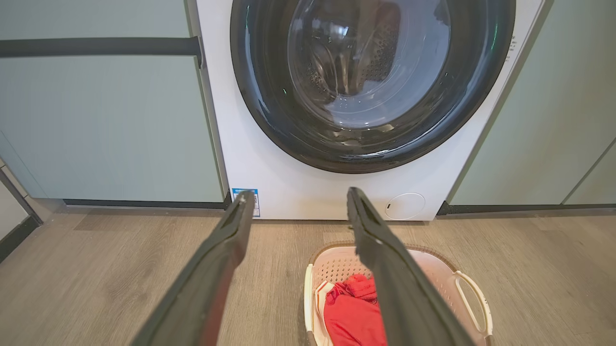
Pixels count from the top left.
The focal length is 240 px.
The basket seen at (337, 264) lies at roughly 516mm from the camera.
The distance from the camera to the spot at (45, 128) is 507mm.
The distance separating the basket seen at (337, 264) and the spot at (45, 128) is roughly 728mm.
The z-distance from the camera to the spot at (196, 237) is 671mm.
